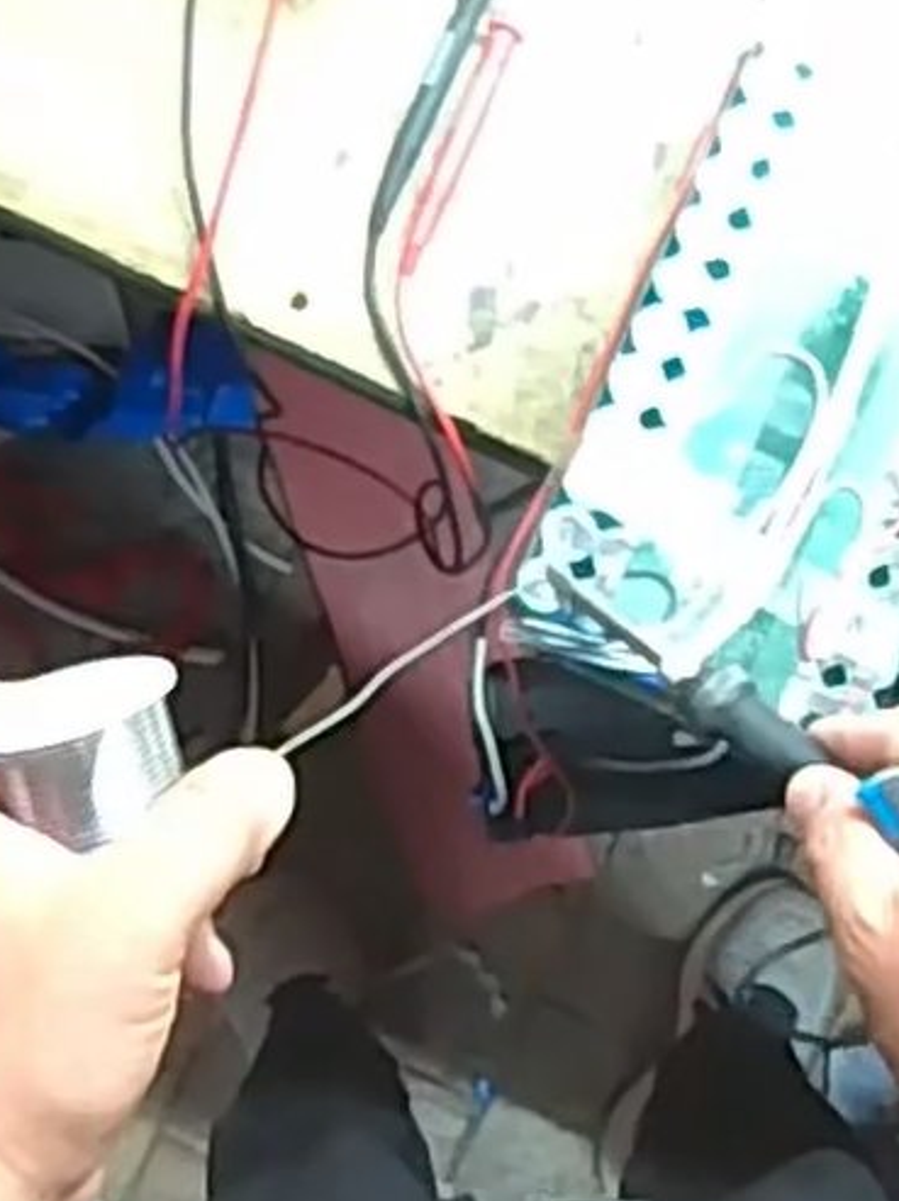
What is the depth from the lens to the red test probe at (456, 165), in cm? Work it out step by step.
Edges: (510, 21), (396, 284)
True span parallel to the image plane ≈ 10.5 cm
Span in the image = √((510 − 396)² + (284 − 21)²) = 287 px
Focal length ≈ 1690 px
Depth = focal length × true span ÷ span in the image = 1690 × 10.5 ÷ 287 = 61.8 cm
